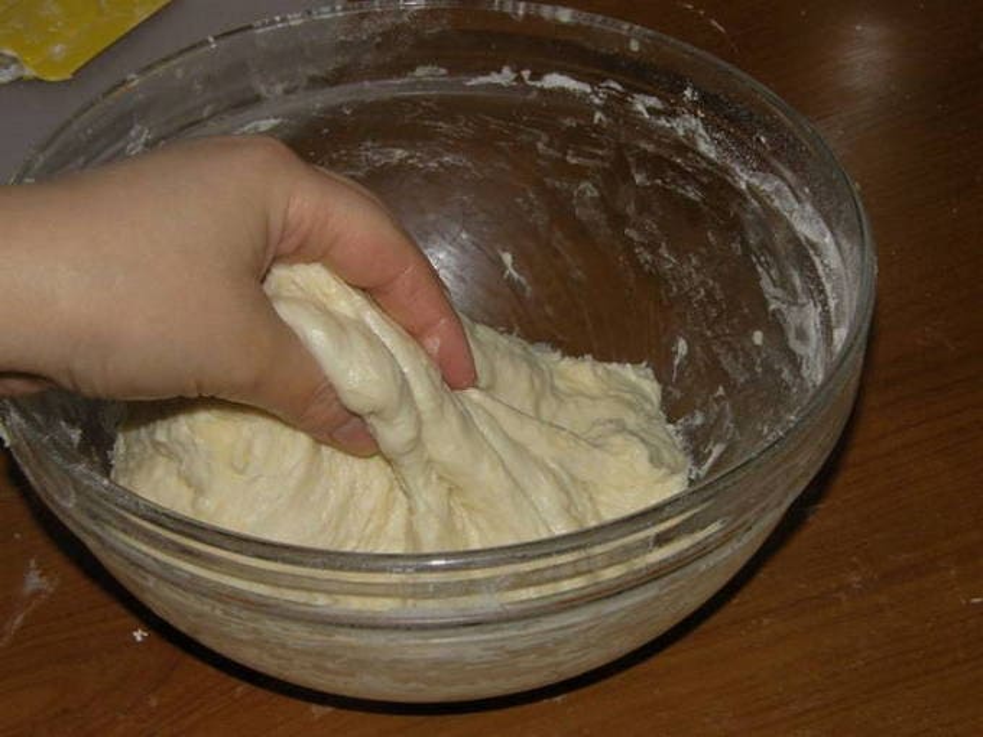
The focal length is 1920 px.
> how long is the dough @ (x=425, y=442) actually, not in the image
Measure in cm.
18.5 centimeters.
